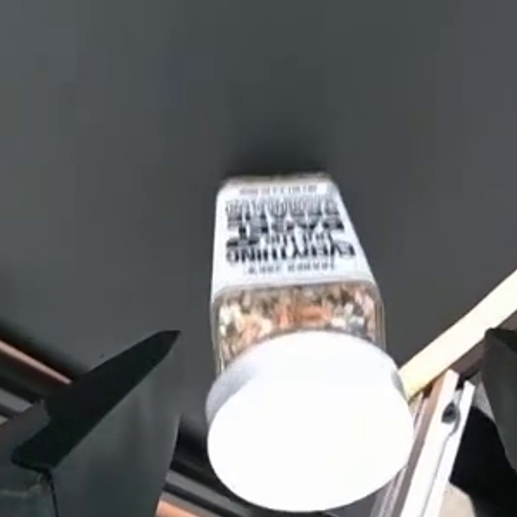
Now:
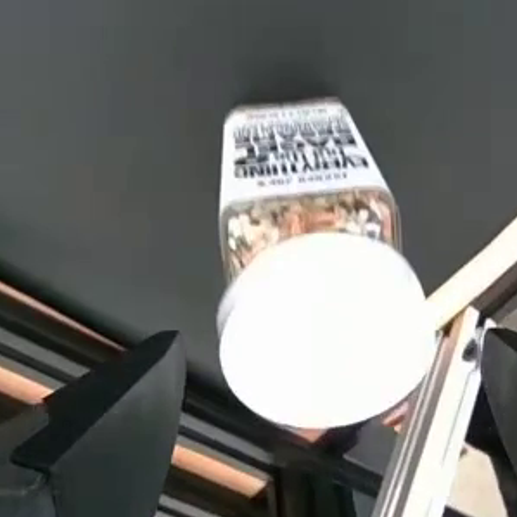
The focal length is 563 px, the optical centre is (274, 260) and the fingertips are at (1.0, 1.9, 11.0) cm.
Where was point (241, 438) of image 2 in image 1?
[220, 494]
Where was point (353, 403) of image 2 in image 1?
[335, 487]
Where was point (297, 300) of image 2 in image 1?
[285, 395]
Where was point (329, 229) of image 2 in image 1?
[316, 323]
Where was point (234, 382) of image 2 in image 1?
[218, 469]
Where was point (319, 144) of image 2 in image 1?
[308, 227]
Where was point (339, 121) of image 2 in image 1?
[328, 202]
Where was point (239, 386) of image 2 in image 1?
[224, 474]
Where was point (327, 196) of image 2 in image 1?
[315, 288]
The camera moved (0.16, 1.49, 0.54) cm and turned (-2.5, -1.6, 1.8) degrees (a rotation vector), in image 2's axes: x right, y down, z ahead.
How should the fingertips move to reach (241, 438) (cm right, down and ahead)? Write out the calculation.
In image 1: (220, 494)
Lens distortion: small
With the camera's turn undone = (220, 494) rotated by (2.5, 1.6, -1.8) degrees = (243, 467)
Shift in y = 467 - 438 = 29 px
Pixels from centre = 467 - 260 = 207 px
Depth = (focal length · move down - pixels from centre · move ahead) / shift = (563 · 1.49 - 207 · 0.54) / 29 = (838.87 - 111.78) / 29 = 727.09 / 29 = 25.1 cm
Right of the camera = (x - centre x) · depth / focal length = (241 - 274) · 25.1 / 563 = -1.5 cm
Down from the camera = (y - centre y) · depth / focal length = (438 - 260) · 25.1 / 563 = 7.9 cm
Offset = (right, down, depth) - fingertips = (-1.5, 7.9, 25.1) - (1.0, 1.9, 11.0) = (-2.5, 6.0, 14.1) cm
Is that point where the fingertips would close? no
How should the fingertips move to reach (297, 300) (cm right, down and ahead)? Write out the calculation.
In image 1: (285, 395)
Lens distortion: small
With the camera's turn undone = (285, 395) rotated by (2.5, 1.6, -1.8) degrees = (304, 369)
Shift in y = 369 - 300 = 69 px
Pixels from centre = 369 - 260 = 109 px
Depth = (focal length · move down - pixels from centre · move ahead) / shift = (563 · 1.49 - 109 · 0.54) / 69 = (838.87 - 58.86) / 69 = 780.01 / 69 = 11.3 cm
Right of the camera = (x - centre x) · depth / focal length = (297 - 274) · 11.3 / 563 = 0.5 cm
Down from the camera = (y - centre y) · depth / focal length = (300 - 260) · 11.3 / 563 = 0.8 cm
Offset = (right, down, depth) - fingertips = (0.5, 0.8, 11.3) - (1.0, 1.9, 11.0) = (-0.5, -1.1, 0.3) cm
Is that point where the fingertips would close? maybe
